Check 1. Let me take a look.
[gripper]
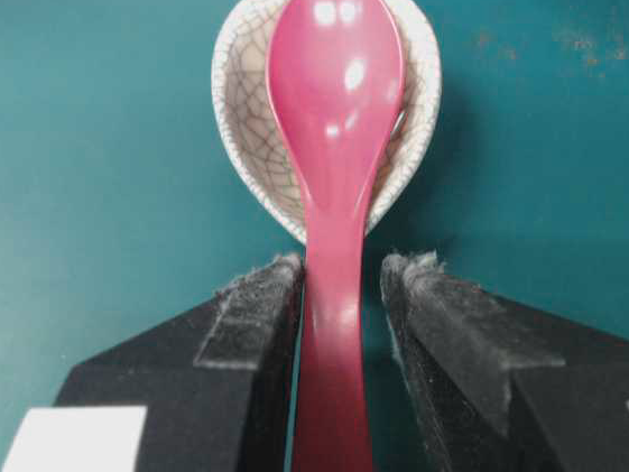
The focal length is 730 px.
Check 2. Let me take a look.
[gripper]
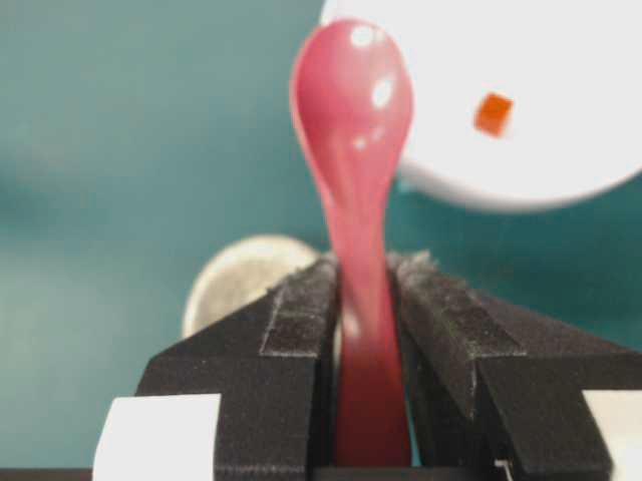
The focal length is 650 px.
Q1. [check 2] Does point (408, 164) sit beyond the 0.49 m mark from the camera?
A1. No

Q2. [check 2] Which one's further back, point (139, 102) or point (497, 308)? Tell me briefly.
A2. The farther one is point (139, 102).

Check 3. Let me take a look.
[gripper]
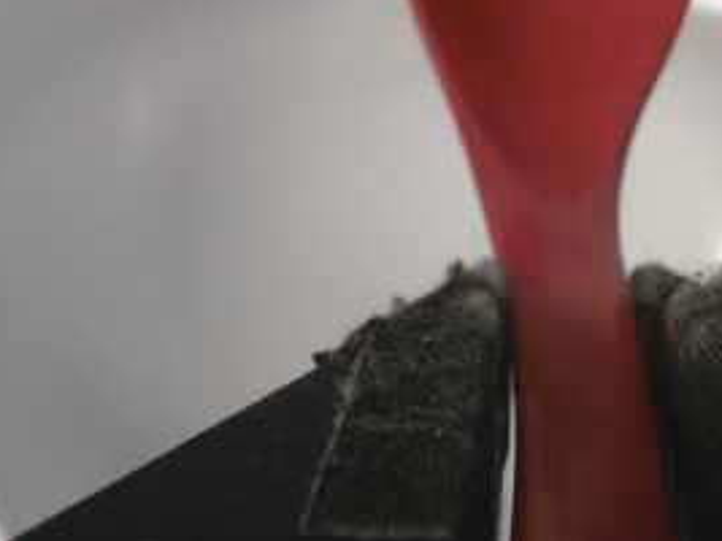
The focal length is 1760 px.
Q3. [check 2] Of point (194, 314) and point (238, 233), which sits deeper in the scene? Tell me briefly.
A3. Point (238, 233), by depth.

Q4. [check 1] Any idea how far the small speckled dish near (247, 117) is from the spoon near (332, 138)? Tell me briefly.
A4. Best guess: 0.030 m.

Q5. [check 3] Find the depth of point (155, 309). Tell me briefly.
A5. I'd say 0.259 m.

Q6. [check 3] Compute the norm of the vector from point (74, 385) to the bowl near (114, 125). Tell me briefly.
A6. Around 0.038 m, point to point.

